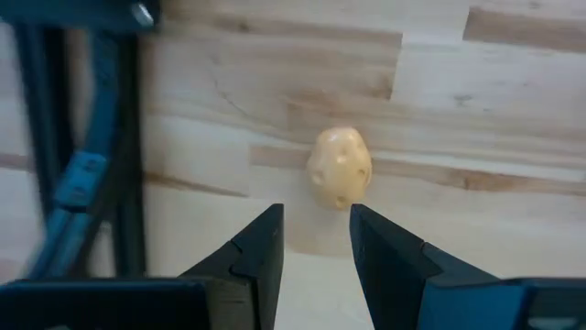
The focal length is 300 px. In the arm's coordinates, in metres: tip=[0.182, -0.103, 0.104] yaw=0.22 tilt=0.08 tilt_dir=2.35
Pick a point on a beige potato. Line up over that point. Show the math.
Beige potato: pixel (339, 167)
Going straight down, the gripper lands at: (316, 158)
Error right in the picture ≈ 0.014 m
Error up in the picture ≈ -0.005 m
Picture right, in the arm's axes = (cos(yaw), sin(yaw)) = (cos(0.22), sin(0.22)) = (0.976, 0.218)
Picture up, in the arm's axes = (-sin(yaw), cos(yaw)) = (-0.218, 0.976)
Move = error right · picture right + error up · picture up = 0.014 · (0.976, 0.218) + (-0.005) · (-0.218, 0.976) = (0.015, -0.002) m
New position = tip + move = (0.182, -0.103) + (0.015, -0.002) = (0.197, -0.105) m
Distance to move = √(0.015² + (-0.002)²) = 0.015 m
Lined up before moving (within 0.02 m)? 0.015 < 0.02, so yes
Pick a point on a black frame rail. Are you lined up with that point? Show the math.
Black frame rail: pixel (57, 101)
Going straight down, the gripper lands at: (316, 158)
Error right in the picture ≈ -0.182 m
Error up in the picture ≈ 0.037 m
Picture right, in the arm's axes = (cos(yaw), sin(yaw)) = (cos(0.22), sin(0.22)) = (0.976, 0.218)
Picture up, in the arm's axes = (-sin(yaw), cos(yaw)) = (-0.218, 0.976)
Move = error right · picture right + error up · picture up = -0.182 · (0.976, 0.218) + 0.037 · (-0.218, 0.976) = (-0.186, -0.004) m
New position = tip + move = (0.182, -0.103) + (-0.186, -0.004) = (-0.004, -0.107) m
Distance to move = √((-0.186)² + (-0.004)²) = 0.186 m
Lined up (within 0.02 m)? 0.186 ≥ 0.02, so no
